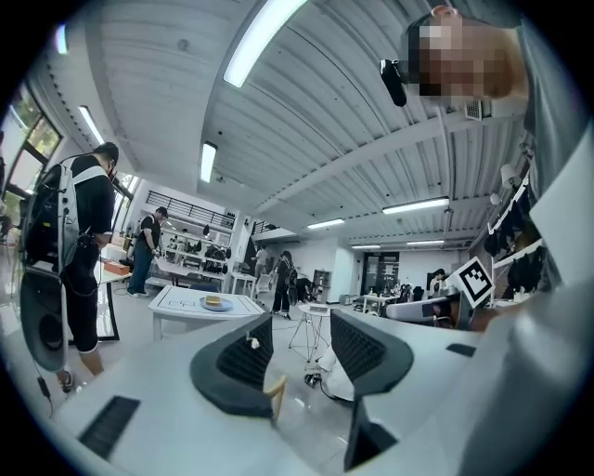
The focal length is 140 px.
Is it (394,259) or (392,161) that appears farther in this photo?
(394,259)

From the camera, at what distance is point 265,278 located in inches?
140.91

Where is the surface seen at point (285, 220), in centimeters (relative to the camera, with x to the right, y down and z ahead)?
(-51.6, -75.0, 495.8)

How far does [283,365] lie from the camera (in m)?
1.307

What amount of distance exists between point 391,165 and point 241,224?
396.4cm

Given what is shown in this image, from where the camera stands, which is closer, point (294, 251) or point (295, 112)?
point (295, 112)

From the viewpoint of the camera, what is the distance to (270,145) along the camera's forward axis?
6.191 feet

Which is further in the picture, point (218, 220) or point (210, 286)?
point (218, 220)

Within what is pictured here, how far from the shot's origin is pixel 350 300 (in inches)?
209.72

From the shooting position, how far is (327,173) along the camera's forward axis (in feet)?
6.995

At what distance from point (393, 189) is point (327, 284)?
385.0 cm

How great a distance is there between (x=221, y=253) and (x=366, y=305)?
412.6 centimetres

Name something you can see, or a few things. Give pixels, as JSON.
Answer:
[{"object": "backrest", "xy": [276, 390]}]

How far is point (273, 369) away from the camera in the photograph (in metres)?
1.208

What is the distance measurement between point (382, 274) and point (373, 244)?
1.293 meters

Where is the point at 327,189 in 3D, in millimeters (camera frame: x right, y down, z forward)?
(574, -1104, 2807)

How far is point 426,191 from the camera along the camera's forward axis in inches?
79.69

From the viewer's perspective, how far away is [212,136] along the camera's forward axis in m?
1.690
